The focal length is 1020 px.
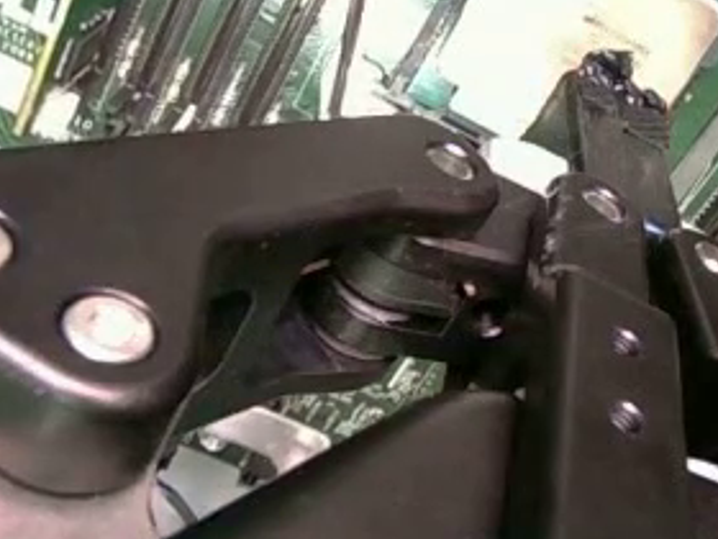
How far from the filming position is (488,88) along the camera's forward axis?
188 millimetres

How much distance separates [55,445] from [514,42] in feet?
0.437

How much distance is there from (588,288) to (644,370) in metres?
0.011

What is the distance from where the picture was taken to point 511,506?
75 mm

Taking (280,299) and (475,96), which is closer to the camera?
(280,299)

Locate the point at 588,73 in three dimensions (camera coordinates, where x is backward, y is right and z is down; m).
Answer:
(-0.158, 0.037, -0.031)

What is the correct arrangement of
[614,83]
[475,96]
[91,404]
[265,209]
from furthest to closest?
[475,96] > [614,83] > [265,209] > [91,404]

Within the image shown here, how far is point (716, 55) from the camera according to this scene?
0.181m

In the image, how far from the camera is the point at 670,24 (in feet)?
0.573

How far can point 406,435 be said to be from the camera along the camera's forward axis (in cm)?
8.0

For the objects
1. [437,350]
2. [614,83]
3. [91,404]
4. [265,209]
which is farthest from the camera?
[614,83]

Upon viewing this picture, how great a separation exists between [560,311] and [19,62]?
0.499ft

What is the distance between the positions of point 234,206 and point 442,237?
2.7 centimetres

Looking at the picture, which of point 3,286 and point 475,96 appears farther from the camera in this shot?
point 475,96

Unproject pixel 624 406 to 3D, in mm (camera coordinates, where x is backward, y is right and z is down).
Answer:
(-84, 22, 12)

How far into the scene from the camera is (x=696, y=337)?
0.349 ft

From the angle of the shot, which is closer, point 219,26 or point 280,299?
point 280,299

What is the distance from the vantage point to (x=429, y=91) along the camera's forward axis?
19.4cm

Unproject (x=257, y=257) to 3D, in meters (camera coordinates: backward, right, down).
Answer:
(-0.094, -0.009, -0.001)

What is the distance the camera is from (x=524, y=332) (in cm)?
10.2

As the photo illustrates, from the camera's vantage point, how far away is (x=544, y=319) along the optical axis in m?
0.095

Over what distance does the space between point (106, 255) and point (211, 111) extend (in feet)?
0.431

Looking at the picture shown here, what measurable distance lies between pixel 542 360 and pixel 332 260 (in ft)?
0.098
